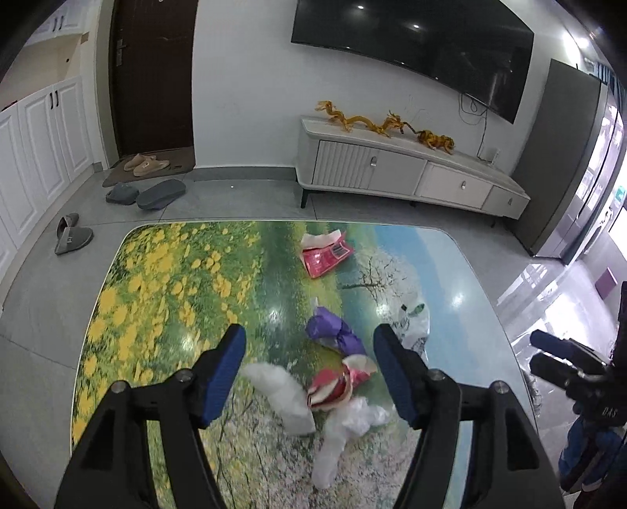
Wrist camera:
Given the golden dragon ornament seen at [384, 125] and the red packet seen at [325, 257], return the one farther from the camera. The golden dragon ornament.
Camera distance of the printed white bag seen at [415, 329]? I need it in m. Around 0.214 m.
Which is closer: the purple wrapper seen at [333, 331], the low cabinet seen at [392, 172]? The purple wrapper.
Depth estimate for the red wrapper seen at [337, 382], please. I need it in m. Around 0.183 m.
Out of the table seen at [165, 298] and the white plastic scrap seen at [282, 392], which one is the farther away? The table.
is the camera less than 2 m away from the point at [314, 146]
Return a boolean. True
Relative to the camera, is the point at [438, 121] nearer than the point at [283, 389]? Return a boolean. False
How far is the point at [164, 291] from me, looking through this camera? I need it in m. Around 0.256 m.
